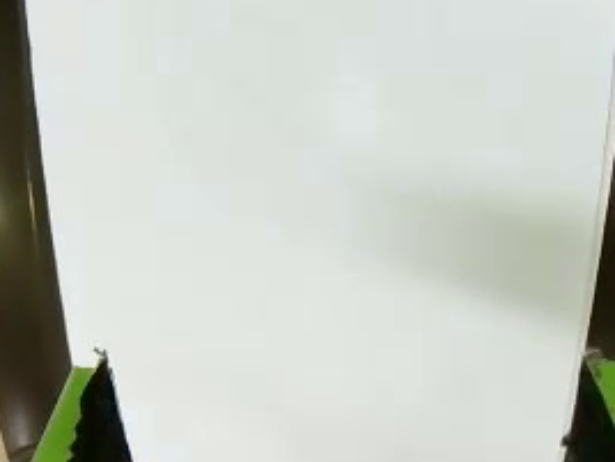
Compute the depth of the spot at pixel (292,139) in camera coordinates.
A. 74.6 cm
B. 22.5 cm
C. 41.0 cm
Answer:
B. 22.5 cm
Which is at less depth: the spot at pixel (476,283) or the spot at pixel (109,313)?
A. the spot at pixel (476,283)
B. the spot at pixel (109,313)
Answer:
A. the spot at pixel (476,283)
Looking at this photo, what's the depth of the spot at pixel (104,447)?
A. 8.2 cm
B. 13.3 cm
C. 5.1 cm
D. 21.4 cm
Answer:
B. 13.3 cm
